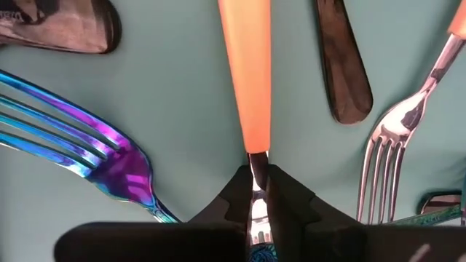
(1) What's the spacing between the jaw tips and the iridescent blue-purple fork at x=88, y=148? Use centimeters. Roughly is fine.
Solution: 7 cm
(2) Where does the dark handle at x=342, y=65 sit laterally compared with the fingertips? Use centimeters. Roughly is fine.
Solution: 3 cm to the right
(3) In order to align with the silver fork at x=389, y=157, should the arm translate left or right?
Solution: Right
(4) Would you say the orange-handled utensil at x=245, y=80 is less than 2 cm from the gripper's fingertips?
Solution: No
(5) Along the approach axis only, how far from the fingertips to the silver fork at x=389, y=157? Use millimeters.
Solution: 6 mm
